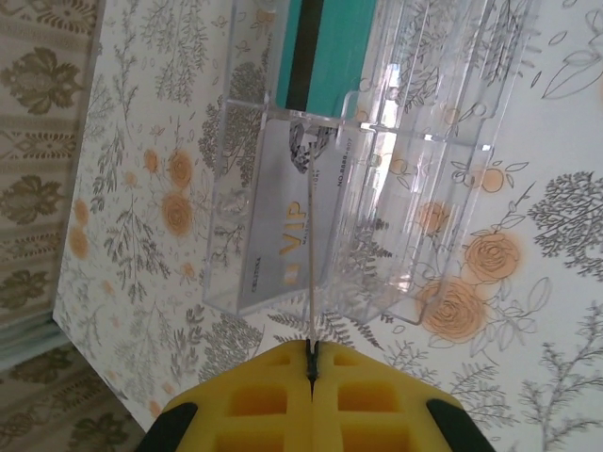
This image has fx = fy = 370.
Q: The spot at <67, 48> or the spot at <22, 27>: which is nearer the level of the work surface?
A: The spot at <67, 48>
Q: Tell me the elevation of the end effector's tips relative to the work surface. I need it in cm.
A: Roughly 14.8 cm
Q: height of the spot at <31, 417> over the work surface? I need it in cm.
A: Roughly 5.6 cm
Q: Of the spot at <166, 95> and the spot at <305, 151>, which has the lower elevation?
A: The spot at <166, 95>
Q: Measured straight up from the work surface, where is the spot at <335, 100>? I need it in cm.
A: Roughly 7.1 cm
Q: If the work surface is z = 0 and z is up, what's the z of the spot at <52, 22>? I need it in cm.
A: Roughly 1.9 cm
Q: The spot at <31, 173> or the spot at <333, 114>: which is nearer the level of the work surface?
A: The spot at <31, 173>
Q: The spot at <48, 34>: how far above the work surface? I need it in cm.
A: Roughly 2.2 cm
